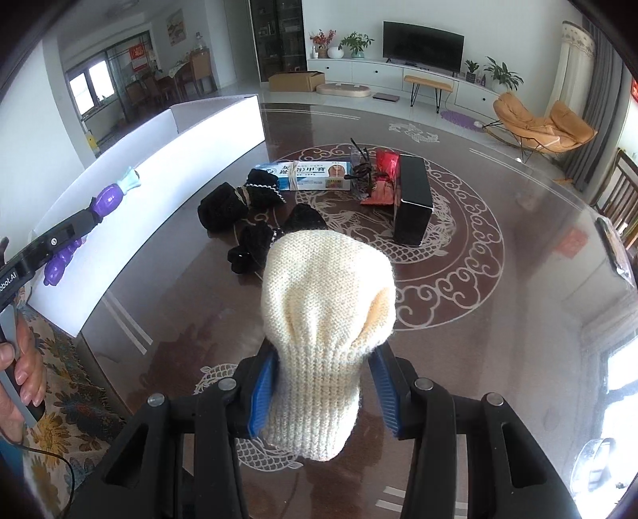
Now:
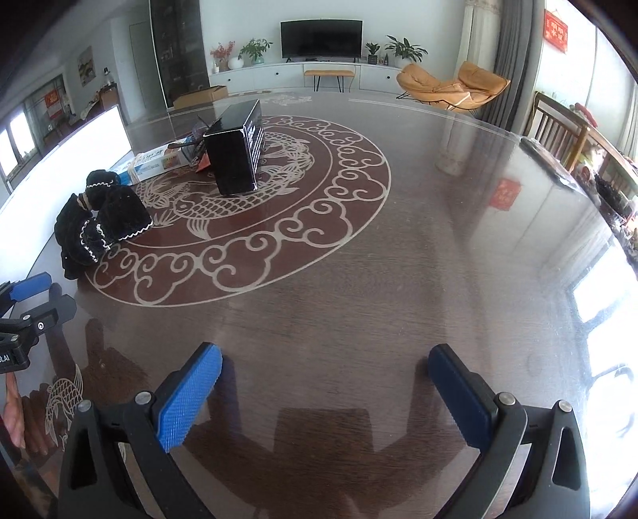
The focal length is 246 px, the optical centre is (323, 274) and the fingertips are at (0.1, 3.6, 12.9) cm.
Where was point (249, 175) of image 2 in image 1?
[421, 235]
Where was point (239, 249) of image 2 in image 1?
[413, 295]
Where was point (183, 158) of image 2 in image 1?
[348, 185]
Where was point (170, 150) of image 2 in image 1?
[334, 173]
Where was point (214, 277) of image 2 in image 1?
[397, 313]
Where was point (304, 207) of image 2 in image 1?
[453, 271]
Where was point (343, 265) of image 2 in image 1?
[474, 324]
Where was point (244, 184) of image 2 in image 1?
[414, 238]
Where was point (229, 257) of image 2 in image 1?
[407, 300]
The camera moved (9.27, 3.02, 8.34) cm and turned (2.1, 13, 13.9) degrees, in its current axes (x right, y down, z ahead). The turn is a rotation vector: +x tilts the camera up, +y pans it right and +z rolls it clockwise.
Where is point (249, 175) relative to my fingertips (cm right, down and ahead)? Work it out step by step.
Match in image 1: (421, 235)
Lens distortion: too large to triangulate
Depth by eye ≈ 17.5 cm
Right of the camera ≈ -5.7 cm
Down from the camera ≈ -7.8 cm
From the fingertips = (right, down, depth) − fingertips = (-5.7, -7.8, 17.5) − (0.1, 3.6, 12.9) = (-5.8, -11.4, 4.6) cm
Between the fingers? no
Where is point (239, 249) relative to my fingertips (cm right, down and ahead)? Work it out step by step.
Match in image 1: (413, 295)
Lens distortion: too large to triangulate
Depth by eye ≈ 15.4 cm
Right of the camera ≈ -5.5 cm
Down from the camera ≈ -1.7 cm
From the fingertips = (right, down, depth) − fingertips = (-5.5, -1.7, 15.4) − (0.1, 3.6, 12.9) = (-5.6, -5.3, 2.5) cm
Between the fingers? no
